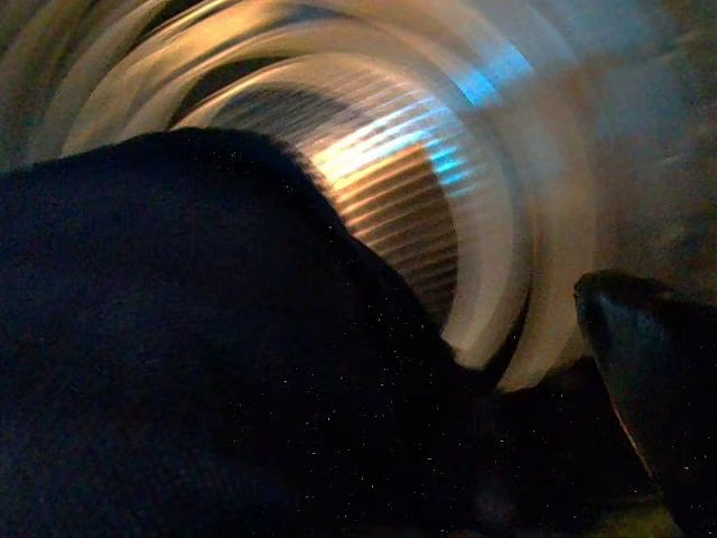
Operator: Let me check the distance from the spot at 610,316 to the spot at 662,339. I need it in inches. Tell me briefly.
Robot: My estimate is 0.4 inches.
Operator: Which of these two is further from the camera: the spot at 606,345, the spot at 128,48? Tell me briefly.
Robot: The spot at 128,48 is further away.
Operator: what is distance of the spot at 669,315 to the camera
I need it in inches. Tell me briefly.
Robot: 2.6 inches.
Operator: Would the spot at 648,306 be more than 2 inches from the camera in this shot? Write 1 for yes and 0 for no.
Robot: 1
